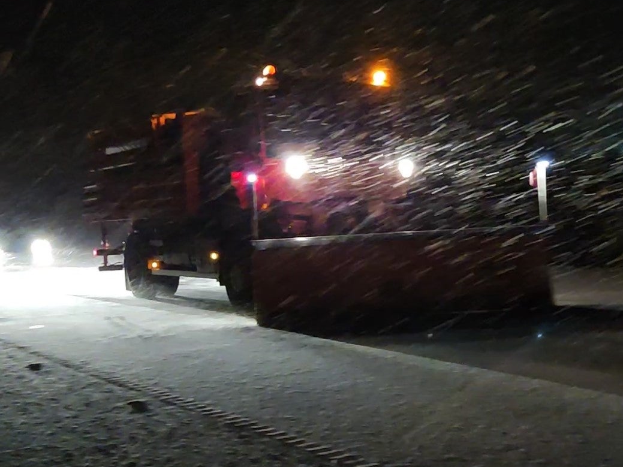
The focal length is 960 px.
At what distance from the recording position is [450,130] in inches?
566

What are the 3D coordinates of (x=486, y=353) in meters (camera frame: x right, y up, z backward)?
(1.73, -1.19, -9.35)

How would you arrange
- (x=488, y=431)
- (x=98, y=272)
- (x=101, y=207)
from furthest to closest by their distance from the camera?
(x=98, y=272), (x=101, y=207), (x=488, y=431)

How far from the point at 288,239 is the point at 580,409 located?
18.8 feet

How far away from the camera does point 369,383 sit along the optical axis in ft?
26.6

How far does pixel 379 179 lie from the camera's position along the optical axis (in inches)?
537

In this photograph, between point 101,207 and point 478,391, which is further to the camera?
point 101,207

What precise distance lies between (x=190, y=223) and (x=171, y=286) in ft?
7.04

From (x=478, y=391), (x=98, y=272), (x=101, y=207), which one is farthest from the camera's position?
(x=98, y=272)

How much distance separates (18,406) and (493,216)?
8.62m

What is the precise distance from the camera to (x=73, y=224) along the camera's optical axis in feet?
56.9

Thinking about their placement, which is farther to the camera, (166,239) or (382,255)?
(166,239)

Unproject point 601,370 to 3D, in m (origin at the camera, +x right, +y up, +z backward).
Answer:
(2.59, -1.22, -8.33)

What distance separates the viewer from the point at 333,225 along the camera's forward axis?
13.8m

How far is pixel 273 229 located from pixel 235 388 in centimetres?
597

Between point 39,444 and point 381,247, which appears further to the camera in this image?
point 381,247

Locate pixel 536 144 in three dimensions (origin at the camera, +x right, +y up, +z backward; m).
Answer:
(4.49, 1.78, -18.88)

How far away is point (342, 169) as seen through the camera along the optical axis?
13775 mm

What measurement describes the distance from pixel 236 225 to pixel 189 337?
344cm

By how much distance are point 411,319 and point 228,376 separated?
3.88 meters

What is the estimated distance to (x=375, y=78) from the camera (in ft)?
44.2

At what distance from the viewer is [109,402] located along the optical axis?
766cm

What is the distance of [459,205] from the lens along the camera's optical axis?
1419 cm
